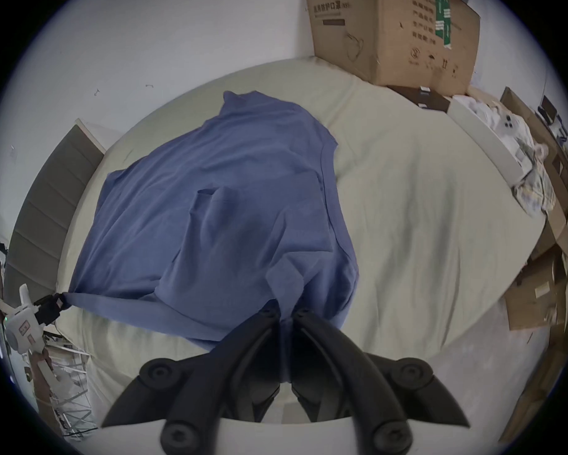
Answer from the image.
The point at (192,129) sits 377 millimetres from the camera.
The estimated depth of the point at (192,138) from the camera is 322 millimetres.
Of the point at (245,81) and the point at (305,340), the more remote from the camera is the point at (245,81).
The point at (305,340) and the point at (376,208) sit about 177 millimetres from each other.
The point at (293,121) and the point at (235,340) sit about 325 millimetres from each other.
